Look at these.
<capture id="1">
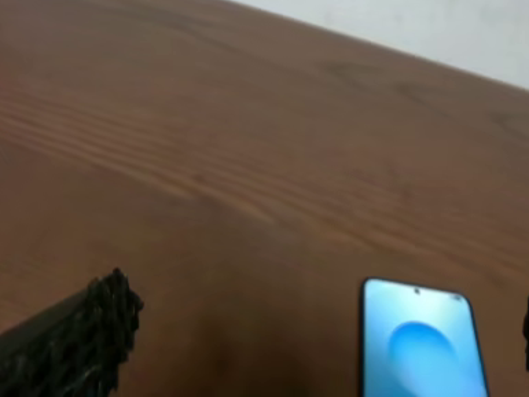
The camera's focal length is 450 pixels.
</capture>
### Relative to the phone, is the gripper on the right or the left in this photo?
left

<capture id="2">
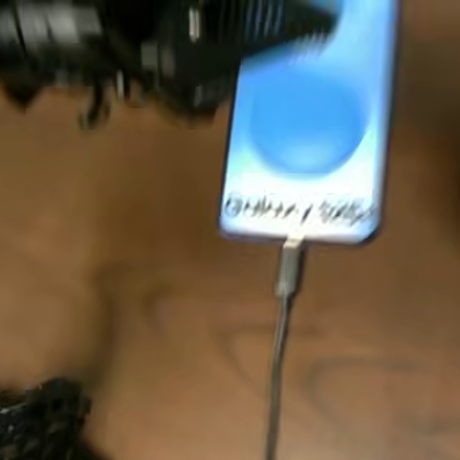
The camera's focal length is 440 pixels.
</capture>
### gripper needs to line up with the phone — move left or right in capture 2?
right

